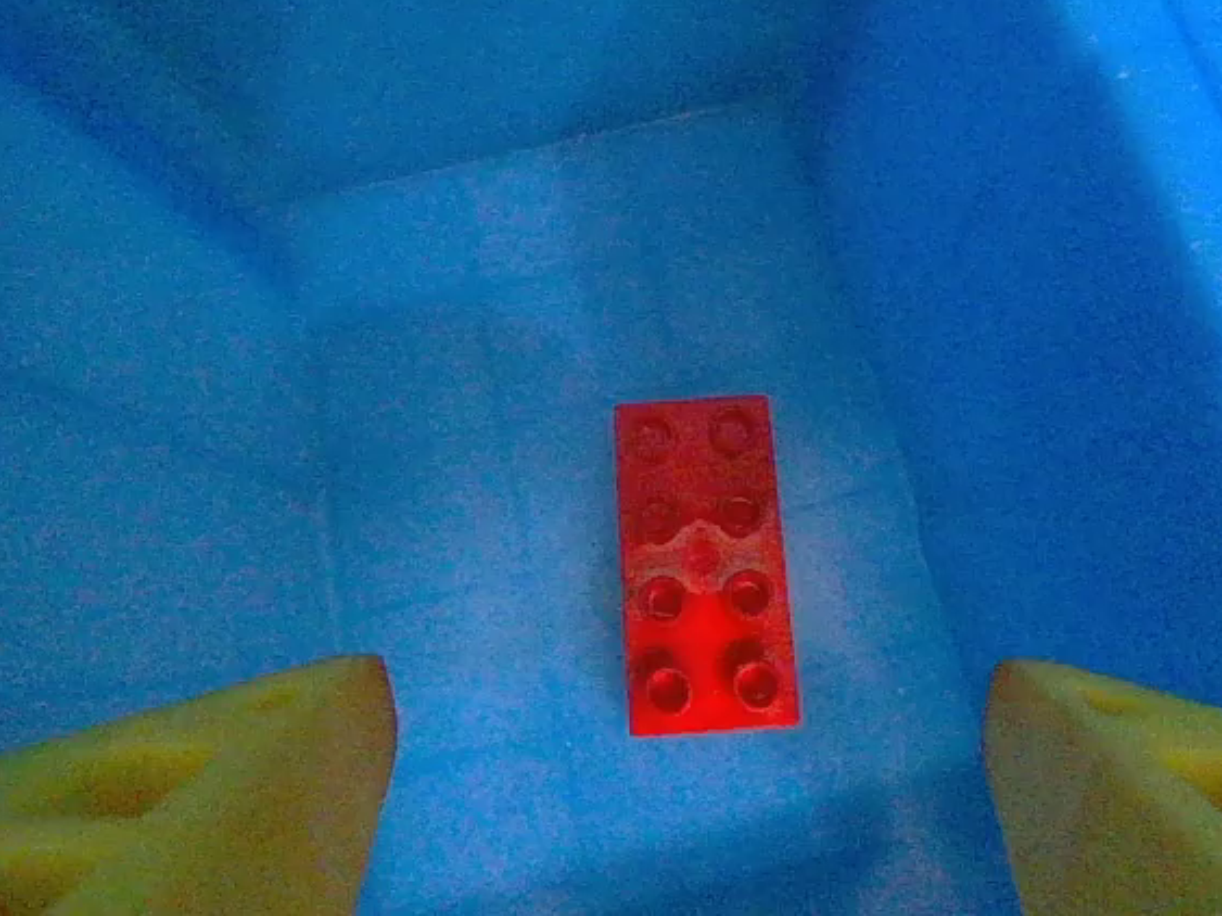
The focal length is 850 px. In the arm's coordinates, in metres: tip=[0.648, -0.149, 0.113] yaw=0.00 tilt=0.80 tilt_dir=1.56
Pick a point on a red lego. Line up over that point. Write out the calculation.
Red lego: pixel (708, 634)
Going straight down, the gripper lands at: (683, 696)
Error right in the image ≈ 0.005 m
Error up in the image ≈ 0.011 m
Image right, in the arm's axes = (cos(yaw), sin(yaw)) = (cos(0.00), sin(0.00)) = (1.000, 0.000)
Image up, in the arm's axes = (-sin(yaw), cos(yaw)) = (0.000, 1.000)
Move = error right × image right + error up × image up = 0.005 × (1.000, 0.000) + 0.011 × (0.000, 1.000) = (0.005, 0.011) m
Goal = tip + move = (0.648, -0.149) + (0.005, 0.011) = (0.653, -0.138) m
Distance to move = √(0.005² + 0.011²) = 0.012 m
Lined up before the move (within 0.02 m)? 0.012 < 0.02, so yes
